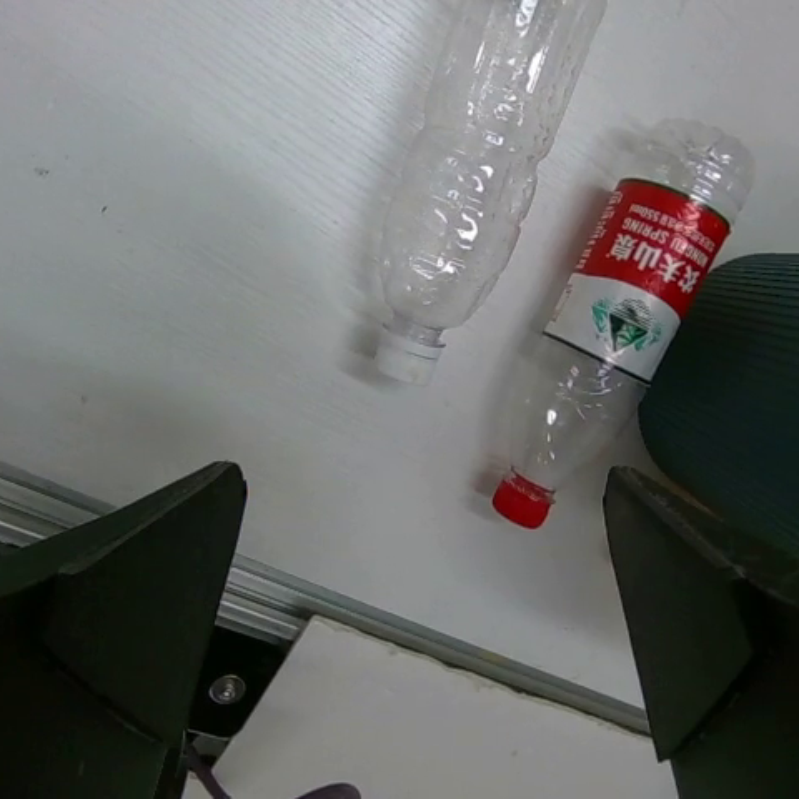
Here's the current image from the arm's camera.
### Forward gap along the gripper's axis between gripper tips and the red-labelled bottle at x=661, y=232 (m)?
0.187 meters along the approach axis.

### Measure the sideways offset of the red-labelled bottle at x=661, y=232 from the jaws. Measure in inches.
Just about 4.4 inches right.

